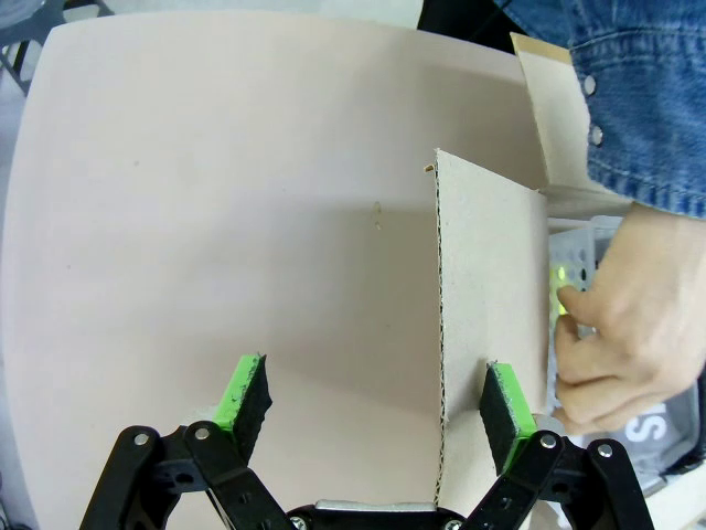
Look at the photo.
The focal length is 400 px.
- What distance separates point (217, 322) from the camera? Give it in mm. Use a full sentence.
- Along the camera's viewing axis, point (217, 322) is 283 mm out.
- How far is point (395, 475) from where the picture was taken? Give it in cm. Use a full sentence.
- Seen from the camera, point (395, 475) lies at a depth of 30.6 cm.
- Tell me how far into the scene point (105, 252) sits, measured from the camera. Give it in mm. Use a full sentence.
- The distance from the camera to point (105, 252) is 268 mm.
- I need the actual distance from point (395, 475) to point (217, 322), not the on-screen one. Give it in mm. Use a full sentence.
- A string stretched from point (395, 475) to point (217, 322) would measure 191 mm.
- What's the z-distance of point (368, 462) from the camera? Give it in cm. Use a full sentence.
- Point (368, 462) sits 30.2 cm from the camera.
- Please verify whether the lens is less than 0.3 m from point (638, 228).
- yes
